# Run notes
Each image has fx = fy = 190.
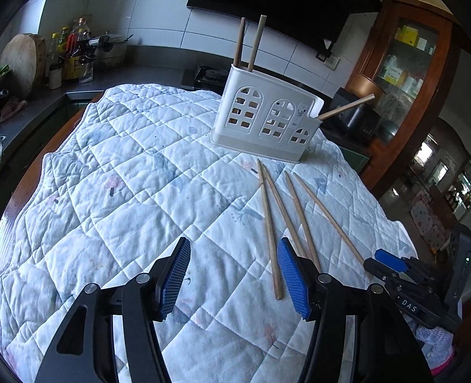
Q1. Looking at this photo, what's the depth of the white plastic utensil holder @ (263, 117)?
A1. 0.30m

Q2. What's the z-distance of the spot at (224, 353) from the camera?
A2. 0.12m

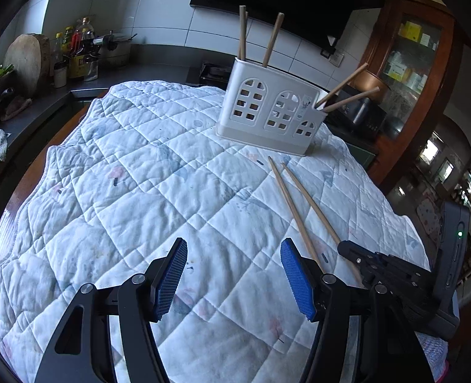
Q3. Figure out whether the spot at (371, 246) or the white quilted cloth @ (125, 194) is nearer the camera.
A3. The white quilted cloth @ (125, 194)

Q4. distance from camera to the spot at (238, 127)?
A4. 0.32m

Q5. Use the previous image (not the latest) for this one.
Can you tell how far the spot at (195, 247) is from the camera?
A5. 0.18m

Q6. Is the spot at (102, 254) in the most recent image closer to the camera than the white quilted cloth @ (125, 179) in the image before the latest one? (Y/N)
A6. Y

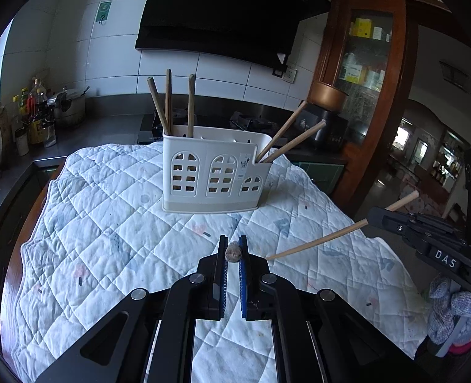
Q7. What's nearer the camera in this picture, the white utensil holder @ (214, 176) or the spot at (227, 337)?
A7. The spot at (227, 337)

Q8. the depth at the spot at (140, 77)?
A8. 0.80m

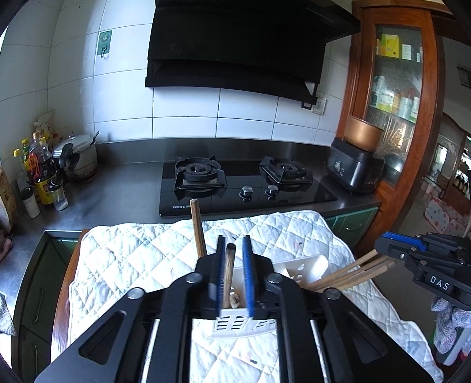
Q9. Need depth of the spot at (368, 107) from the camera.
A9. 0.91m

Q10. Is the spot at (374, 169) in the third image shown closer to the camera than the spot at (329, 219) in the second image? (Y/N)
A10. N

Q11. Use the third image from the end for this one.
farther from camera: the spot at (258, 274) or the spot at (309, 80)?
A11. The spot at (309, 80)

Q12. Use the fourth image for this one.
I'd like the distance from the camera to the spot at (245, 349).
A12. 0.24m

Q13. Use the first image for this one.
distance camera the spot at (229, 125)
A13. 0.31m

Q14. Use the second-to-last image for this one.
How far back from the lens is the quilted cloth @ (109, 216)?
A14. 0.28m

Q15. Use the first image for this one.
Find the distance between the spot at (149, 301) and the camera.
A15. 0.06m

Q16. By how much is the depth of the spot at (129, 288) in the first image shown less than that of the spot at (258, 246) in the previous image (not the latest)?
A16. 0.24m

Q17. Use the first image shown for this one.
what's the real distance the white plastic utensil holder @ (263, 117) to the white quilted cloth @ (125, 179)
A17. 0.23m

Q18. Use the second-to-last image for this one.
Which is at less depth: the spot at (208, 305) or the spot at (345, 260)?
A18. The spot at (208, 305)

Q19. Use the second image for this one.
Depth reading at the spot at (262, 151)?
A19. 0.33m

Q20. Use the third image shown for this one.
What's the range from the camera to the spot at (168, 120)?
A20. 0.28m

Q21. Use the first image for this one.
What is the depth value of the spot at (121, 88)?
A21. 0.42m

